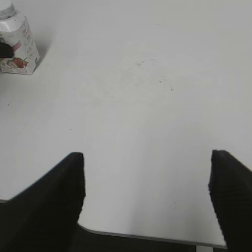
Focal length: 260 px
Q: Would the hand remain short of the bottle seen at column 18, row 44 following a 65 centimetres forward move along its axis? Return a boolean.
A: false
Q: which direction should the robot hand go, and how much, to face the bottle seen at column 18, row 44 straight on
A: left 20.9 centimetres, then up 0.4 centimetres
